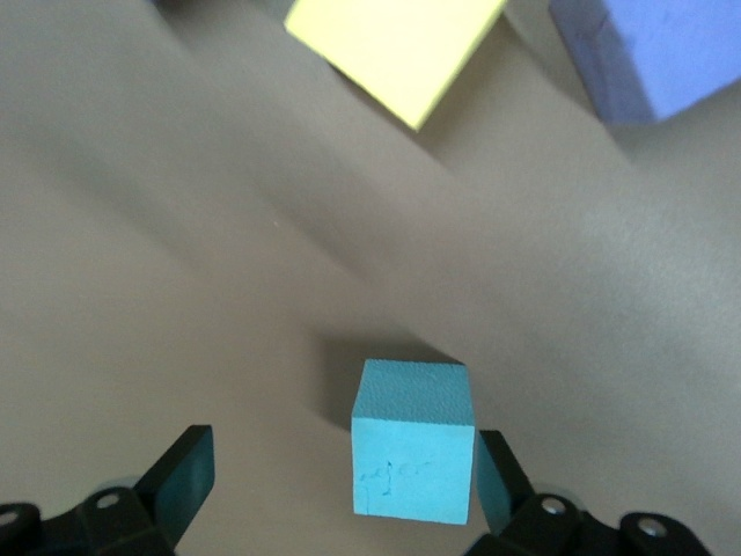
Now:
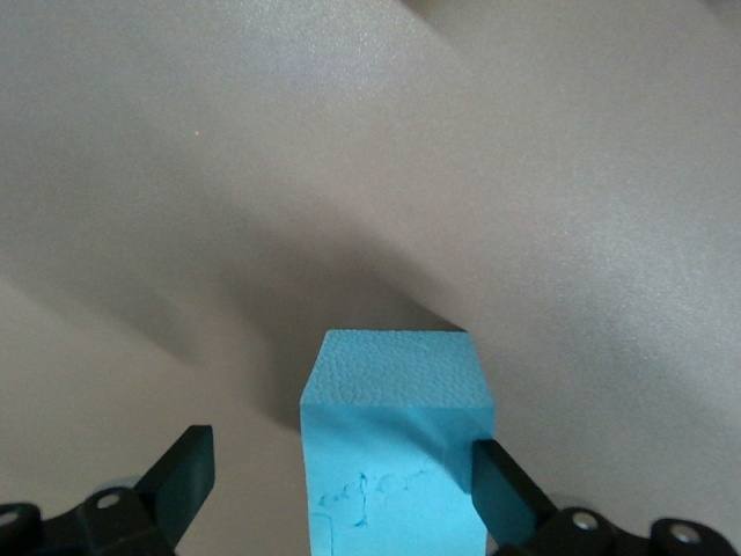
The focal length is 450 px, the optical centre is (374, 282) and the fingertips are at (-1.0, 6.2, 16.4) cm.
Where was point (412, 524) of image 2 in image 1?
[421, 495]
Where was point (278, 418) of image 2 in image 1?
[334, 421]
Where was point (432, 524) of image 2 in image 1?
[434, 495]
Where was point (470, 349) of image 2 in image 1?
[465, 380]
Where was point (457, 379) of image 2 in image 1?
[453, 404]
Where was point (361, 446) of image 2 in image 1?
[388, 444]
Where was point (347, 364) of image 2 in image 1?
[381, 388]
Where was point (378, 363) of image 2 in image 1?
[401, 388]
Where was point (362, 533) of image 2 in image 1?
[388, 499]
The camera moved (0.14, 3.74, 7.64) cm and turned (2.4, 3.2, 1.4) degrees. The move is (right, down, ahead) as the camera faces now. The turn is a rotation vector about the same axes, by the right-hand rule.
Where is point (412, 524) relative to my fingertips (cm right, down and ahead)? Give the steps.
In image 1: (421, 495)
Lens distortion: small, but the point shifts too little to triangulate reliably
Depth: about 14.5 cm
Right of the camera = (x - centre x) * depth / focal length = (412 - 374) * 14.5 / 450 = 1.2 cm
Down from the camera = (y - centre y) * depth / focal length = (524 - 282) * 14.5 / 450 = 7.8 cm
Offset = (right, down, depth) - fingertips = (1.2, 7.8, 14.5) - (-1.0, 6.2, 16.4) = (2.2, 1.6, -1.9) cm
Would the fingertips close on that exact spot? maybe
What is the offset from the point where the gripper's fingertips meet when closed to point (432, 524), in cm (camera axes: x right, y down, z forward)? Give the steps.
In image 1: (434, 495)
Lens distortion: small
Without the rotation = (434, 495) rotated by (-2.4, -3.2, -1.4) degrees = (415, 516)
Parallax in x = 415 - 432 = -17 px
Pixels from centre = 415 - 374 = 41 px
Depth = (focal length * move right - pixels from centre * move ahead) / parallax = (450 * 0.14 - 41 * 7.64) / (-17) = (63 - 313.24) / (-17) = -250.24 / (-17) = 14.7 cm
Right of the camera = (x - centre x) * depth / focal length = (432 - 374) * 14.7 / 450 = 1.9 cm
Down from the camera = (y - centre y) * depth / focal length = (524 - 282) * 14.7 / 450 = 7.9 cm
Offset = (right, down, depth) - fingertips = (1.9, 7.9, 14.7) - (-1.0, 6.2, 16.4) = (2.9, 1.7, -1.7) cm
Would the fingertips close on that exact spot? maybe
